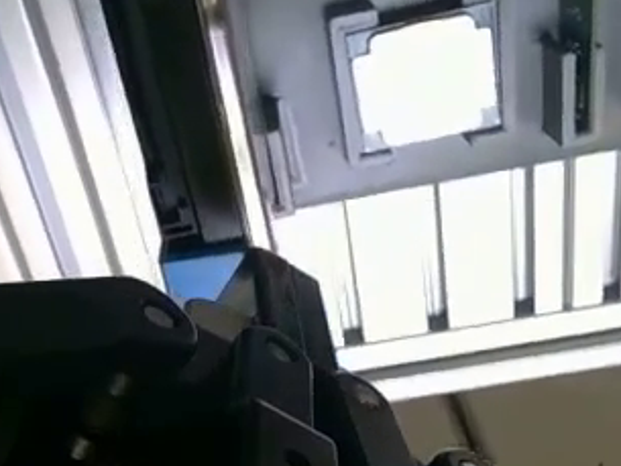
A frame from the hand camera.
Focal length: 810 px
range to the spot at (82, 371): 96 mm.
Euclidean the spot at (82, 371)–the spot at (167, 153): 82 mm.
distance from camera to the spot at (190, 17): 158 mm.
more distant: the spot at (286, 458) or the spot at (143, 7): The spot at (143, 7).
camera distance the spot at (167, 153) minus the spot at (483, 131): -151 mm.
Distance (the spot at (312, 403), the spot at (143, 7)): 87 mm.
